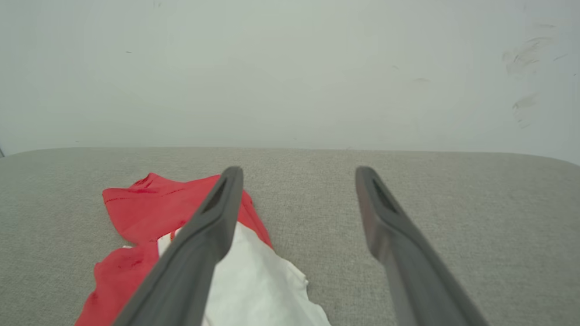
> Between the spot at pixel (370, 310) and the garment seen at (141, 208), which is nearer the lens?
spot at pixel (370, 310)
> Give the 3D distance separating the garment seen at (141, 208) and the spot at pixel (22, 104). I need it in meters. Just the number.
0.834
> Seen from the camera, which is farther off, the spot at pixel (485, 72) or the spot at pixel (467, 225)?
spot at pixel (485, 72)
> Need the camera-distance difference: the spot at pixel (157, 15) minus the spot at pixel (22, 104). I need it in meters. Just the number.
-0.200
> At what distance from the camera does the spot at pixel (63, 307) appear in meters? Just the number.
0.240
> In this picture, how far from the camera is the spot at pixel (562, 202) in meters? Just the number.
0.306
